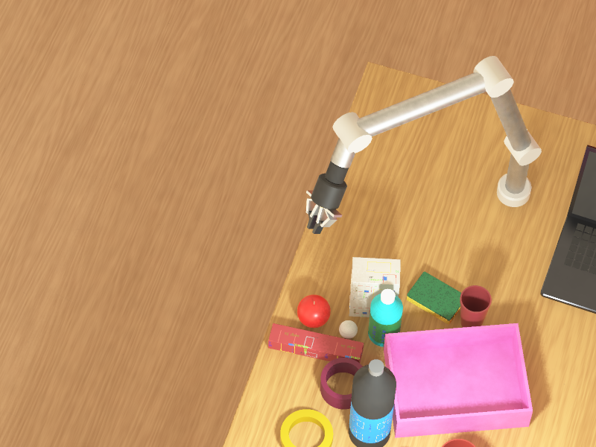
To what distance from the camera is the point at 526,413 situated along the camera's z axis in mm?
4405

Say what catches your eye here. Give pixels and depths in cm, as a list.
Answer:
- sponge (435,297): 458.8 cm
- bin (458,380): 451.2 cm

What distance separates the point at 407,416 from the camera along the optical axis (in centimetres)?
446.7

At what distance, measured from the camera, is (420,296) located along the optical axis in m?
4.588

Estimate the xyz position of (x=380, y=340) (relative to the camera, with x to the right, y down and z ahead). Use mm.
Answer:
(176, 251, 4531)

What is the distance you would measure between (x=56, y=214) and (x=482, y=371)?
5.214 feet

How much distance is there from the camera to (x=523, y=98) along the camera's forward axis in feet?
19.309

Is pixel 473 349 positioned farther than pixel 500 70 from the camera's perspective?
Yes

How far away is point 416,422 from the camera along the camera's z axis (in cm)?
439.0

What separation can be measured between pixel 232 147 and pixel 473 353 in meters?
1.449

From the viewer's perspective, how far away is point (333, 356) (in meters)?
4.508

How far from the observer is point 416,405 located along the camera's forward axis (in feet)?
14.700

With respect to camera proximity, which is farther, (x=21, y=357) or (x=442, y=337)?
(x=21, y=357)

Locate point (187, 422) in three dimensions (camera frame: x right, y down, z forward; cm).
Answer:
(-28.1, 50.4, 537.4)

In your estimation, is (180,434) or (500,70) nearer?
(500,70)

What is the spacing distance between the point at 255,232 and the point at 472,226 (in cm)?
107.4

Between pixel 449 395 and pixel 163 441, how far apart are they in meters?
1.095

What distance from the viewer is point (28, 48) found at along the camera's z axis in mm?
5946
